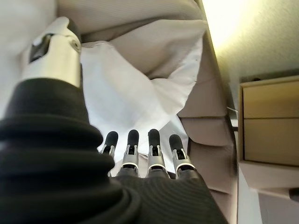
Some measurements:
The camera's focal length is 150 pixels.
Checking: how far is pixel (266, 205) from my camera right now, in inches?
Approx. 22.8 in.
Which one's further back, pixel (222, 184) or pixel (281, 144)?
Pixel (222, 184).
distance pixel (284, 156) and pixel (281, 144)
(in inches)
Approx. 1.2 in.
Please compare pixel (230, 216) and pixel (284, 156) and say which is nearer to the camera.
Pixel (284, 156).
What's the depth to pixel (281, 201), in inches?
Approx. 22.2 in.
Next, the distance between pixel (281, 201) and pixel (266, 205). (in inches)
Approx. 2.0 in.
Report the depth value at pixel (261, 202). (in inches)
Approx. 23.3 in.
